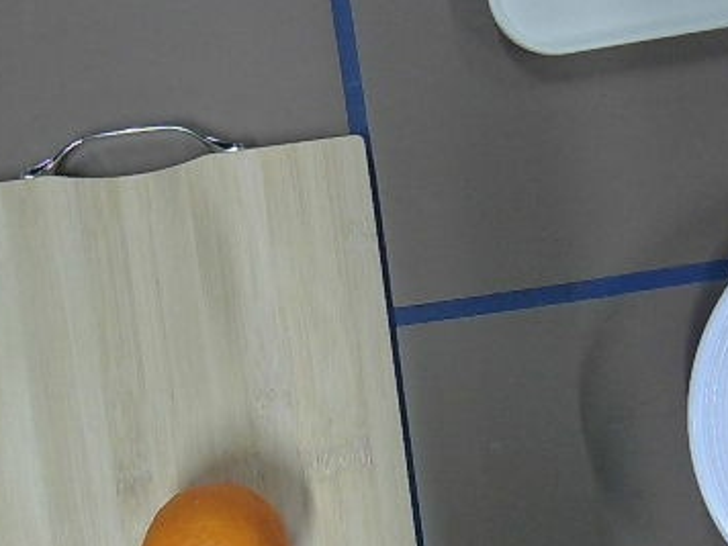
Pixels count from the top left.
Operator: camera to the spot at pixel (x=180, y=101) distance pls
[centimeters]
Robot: Approximately 49.3 cm.
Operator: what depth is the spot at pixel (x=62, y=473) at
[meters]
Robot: Depth: 0.478 m.
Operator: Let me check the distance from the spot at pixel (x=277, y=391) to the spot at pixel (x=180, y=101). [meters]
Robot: Around 0.157 m, point to point.
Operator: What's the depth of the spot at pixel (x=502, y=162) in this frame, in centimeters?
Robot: Roughly 49.4 cm from the viewpoint.
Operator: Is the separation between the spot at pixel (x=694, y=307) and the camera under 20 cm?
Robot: No.
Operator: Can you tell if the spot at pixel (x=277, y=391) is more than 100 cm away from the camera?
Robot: No.
